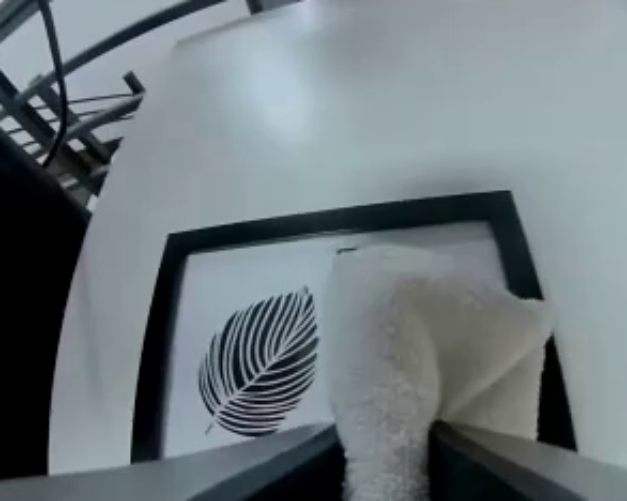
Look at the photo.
(1) What distance separates point (x=587, y=249) from the camera? No need to be exact.
Solution: 12 cm
(2) Which has the larger depth value, point (x=307, y=76) or point (x=499, y=189)?
Solution: point (x=307, y=76)
(3) What depth does the camera see point (x=463, y=146) at? No need to be exact.
Solution: 18 cm
